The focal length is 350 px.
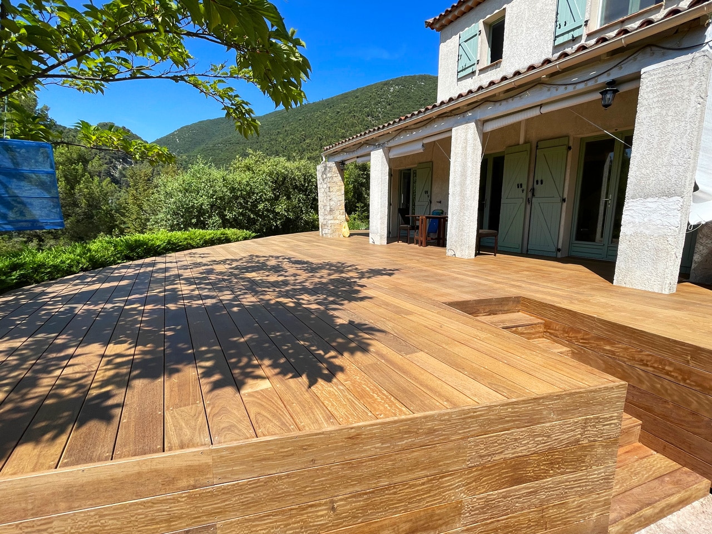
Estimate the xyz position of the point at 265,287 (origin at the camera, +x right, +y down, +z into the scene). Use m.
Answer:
(-1.01, 0.23, 3.83)

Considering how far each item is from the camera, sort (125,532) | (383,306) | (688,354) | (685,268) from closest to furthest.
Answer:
(125,532) → (688,354) → (383,306) → (685,268)

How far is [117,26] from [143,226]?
19.6 m

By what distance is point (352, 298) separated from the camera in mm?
3291

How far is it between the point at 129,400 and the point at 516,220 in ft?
21.9

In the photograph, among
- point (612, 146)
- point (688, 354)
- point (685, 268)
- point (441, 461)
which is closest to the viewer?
point (441, 461)

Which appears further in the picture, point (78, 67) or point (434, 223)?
point (434, 223)

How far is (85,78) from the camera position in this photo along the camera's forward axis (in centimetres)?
222

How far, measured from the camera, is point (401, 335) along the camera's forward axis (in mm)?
2277

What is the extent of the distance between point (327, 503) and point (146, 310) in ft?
8.17

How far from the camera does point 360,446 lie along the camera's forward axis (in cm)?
129

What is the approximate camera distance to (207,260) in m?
6.16

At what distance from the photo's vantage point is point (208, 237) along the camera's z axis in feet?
29.9

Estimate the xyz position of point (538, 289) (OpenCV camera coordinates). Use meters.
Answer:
(1.79, 0.22, 3.40)

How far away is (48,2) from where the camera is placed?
5.38 feet

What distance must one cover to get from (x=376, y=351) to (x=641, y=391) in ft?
5.79

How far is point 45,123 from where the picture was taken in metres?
2.81

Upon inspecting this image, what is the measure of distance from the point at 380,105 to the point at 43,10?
114ft

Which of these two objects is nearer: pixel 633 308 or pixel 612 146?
pixel 633 308

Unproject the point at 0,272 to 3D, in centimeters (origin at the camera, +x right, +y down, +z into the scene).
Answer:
(-409, 6, 398)

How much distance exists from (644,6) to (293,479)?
6856mm

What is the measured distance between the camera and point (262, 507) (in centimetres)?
122

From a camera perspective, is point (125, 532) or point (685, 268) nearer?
point (125, 532)
